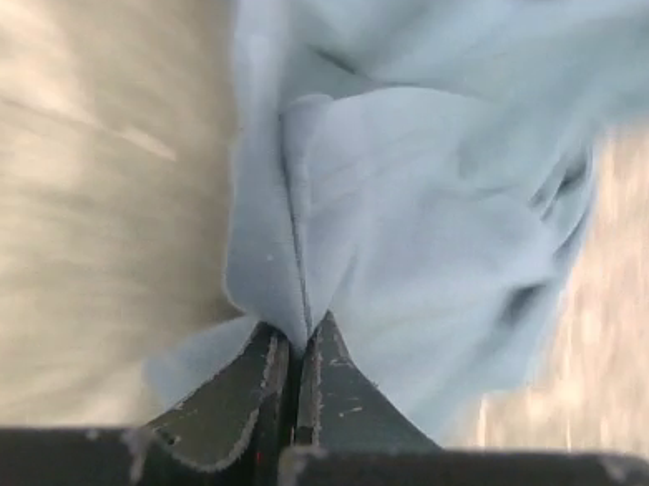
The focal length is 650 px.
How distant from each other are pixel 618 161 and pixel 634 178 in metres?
0.021

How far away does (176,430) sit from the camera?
0.258 feet

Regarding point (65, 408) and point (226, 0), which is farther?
point (226, 0)

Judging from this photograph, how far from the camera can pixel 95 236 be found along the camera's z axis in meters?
0.305

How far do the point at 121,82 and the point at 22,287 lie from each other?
0.347 ft

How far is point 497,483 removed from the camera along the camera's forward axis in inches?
1.27

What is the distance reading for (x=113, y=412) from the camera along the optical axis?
310mm

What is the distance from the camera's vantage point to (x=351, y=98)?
1.071 feet

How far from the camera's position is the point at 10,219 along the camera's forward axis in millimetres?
289

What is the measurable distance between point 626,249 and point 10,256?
1.295ft

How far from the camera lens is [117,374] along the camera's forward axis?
310mm

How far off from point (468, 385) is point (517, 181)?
122 mm

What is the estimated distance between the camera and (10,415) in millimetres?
291

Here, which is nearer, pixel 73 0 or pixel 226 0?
pixel 73 0

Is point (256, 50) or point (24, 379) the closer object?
point (24, 379)

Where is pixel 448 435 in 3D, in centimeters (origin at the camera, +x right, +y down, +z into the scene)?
(7.5, 11.7, 39.2)

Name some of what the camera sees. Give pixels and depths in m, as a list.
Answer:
- grey-blue t-shirt (435, 125): 0.350 m

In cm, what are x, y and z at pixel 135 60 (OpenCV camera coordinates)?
(-9.1, -8.7, 31.1)
